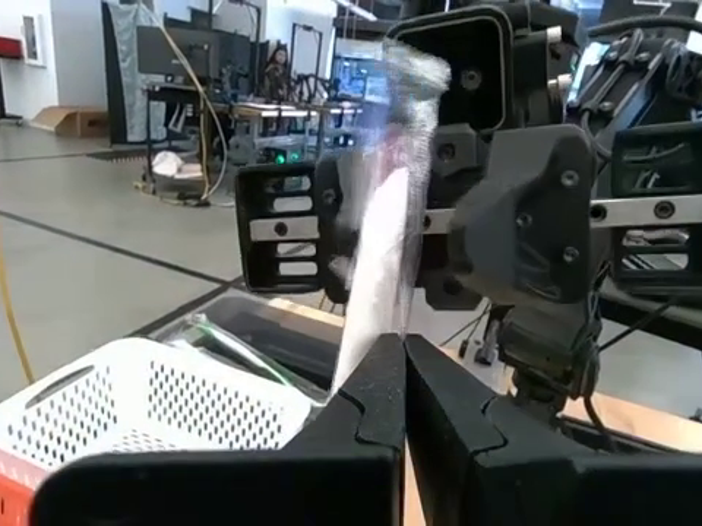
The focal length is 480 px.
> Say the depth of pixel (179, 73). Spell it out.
Four hundred fifty-six centimetres
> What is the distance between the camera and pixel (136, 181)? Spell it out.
Four hundred seventy centimetres
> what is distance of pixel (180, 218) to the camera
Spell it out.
Three hundred eighty-nine centimetres
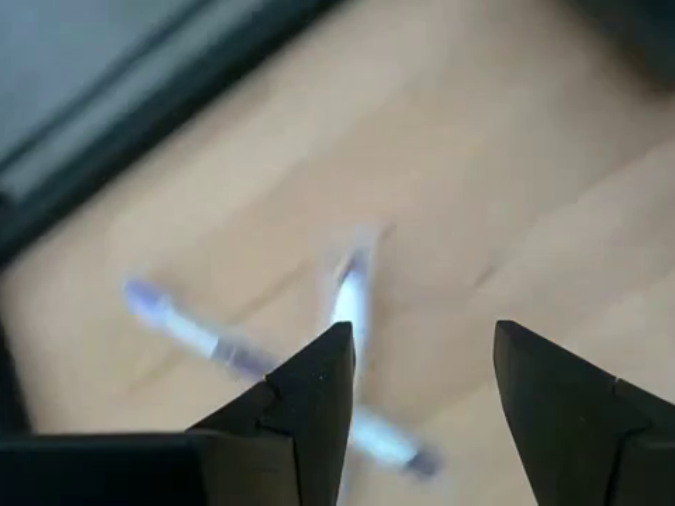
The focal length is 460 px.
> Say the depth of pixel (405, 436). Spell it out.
Twenty centimetres
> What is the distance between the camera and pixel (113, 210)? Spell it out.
Twenty-eight centimetres
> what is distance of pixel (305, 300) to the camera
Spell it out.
Twenty-three centimetres
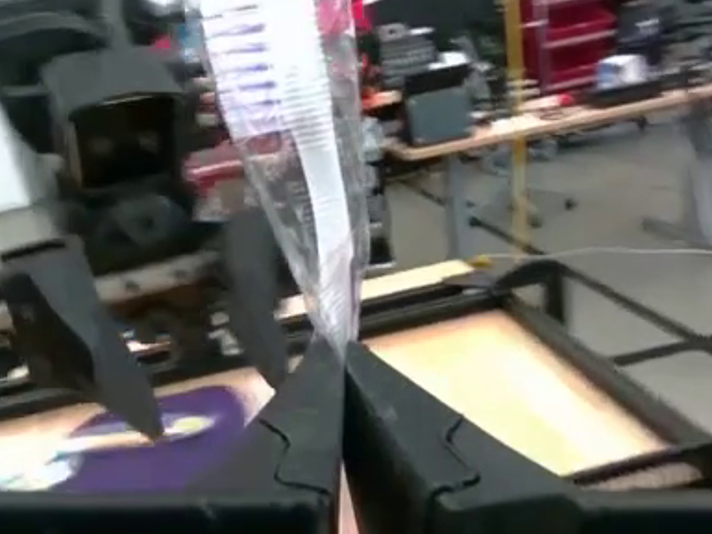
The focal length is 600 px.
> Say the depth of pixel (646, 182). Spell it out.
Four hundred eleven centimetres
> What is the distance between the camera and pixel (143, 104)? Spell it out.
Twenty-two centimetres
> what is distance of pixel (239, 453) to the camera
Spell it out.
Six centimetres
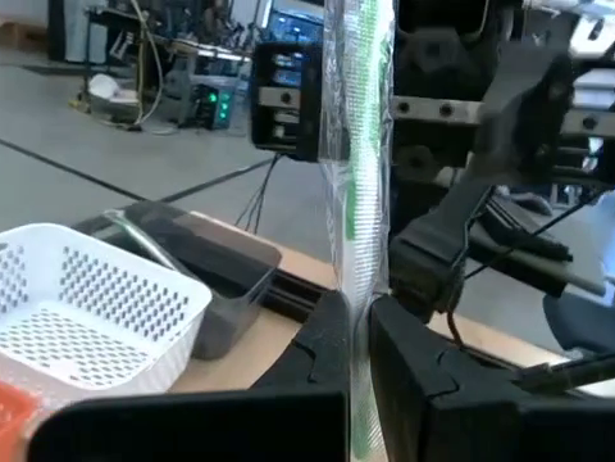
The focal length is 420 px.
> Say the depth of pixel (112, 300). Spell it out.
Forty-one centimetres
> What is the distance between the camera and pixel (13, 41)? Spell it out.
Five hundred fifty-two centimetres
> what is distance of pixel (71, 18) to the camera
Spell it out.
Four hundred ninety-two centimetres
